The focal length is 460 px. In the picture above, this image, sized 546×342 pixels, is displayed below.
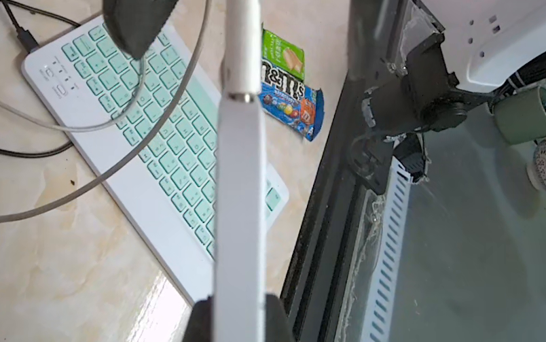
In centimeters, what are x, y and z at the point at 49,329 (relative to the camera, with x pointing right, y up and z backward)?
(-15.2, -9.7, -32.1)

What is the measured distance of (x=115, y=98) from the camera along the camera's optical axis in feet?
1.241

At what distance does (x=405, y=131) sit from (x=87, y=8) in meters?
0.393

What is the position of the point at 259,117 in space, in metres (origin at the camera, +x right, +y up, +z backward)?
(-0.002, 0.008, -0.074)

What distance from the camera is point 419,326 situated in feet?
1.878

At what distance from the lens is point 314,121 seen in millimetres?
523

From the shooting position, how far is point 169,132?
40.8cm

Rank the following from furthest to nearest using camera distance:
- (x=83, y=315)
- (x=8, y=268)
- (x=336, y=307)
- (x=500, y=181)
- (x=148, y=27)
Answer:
(x=500, y=181) > (x=336, y=307) > (x=83, y=315) > (x=8, y=268) > (x=148, y=27)

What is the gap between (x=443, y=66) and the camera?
0.498m

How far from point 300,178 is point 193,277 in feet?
0.548

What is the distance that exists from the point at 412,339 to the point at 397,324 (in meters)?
0.025

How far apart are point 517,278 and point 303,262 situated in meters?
0.424

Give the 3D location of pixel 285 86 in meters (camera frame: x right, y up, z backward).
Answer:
(0.013, 0.089, -0.495)

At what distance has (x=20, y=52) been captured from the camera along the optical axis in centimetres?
33.9

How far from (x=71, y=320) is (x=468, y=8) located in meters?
0.762

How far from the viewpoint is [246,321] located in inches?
2.70

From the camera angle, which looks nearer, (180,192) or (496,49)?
(180,192)

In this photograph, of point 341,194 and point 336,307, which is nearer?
point 336,307

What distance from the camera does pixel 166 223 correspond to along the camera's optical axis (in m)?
0.389

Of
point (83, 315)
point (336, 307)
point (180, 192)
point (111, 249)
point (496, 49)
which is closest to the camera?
point (83, 315)

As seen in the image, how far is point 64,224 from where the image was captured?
34.0cm

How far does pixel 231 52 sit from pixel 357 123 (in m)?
0.531

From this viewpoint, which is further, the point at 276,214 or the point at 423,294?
the point at 423,294
